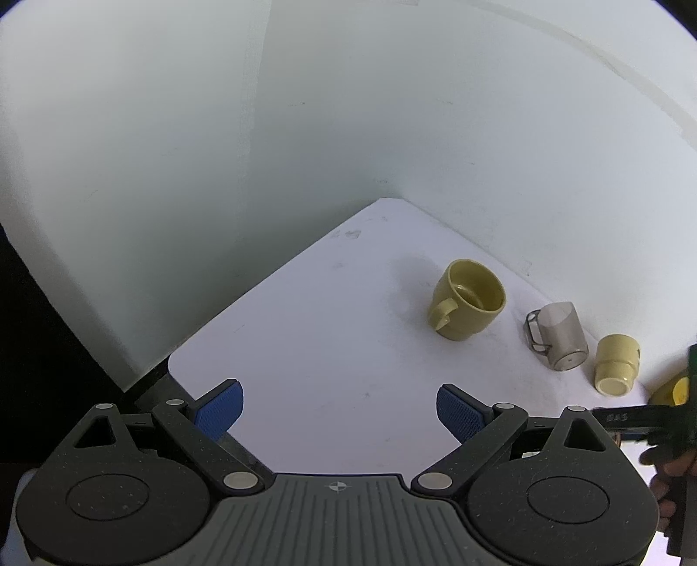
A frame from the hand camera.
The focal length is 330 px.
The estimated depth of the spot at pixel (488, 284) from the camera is 40.0 centimeters.
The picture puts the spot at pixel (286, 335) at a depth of 37.6 centimeters.
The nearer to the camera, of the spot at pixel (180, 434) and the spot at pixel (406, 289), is the spot at pixel (180, 434).
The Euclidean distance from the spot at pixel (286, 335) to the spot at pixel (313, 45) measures 56.7 centimeters.
